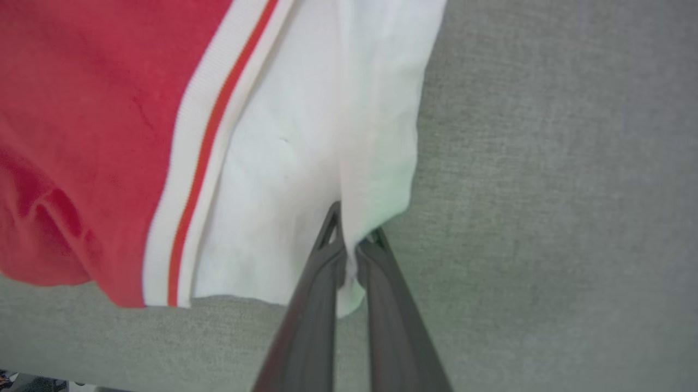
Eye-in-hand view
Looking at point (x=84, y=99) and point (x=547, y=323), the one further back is point (x=547, y=323).
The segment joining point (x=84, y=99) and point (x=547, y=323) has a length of 0.21 m.
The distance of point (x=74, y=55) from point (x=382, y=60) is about 0.11 m.
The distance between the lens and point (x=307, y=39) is 0.09 m.
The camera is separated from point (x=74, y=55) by 0.09 m.
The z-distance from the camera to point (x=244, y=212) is 0.10 m.
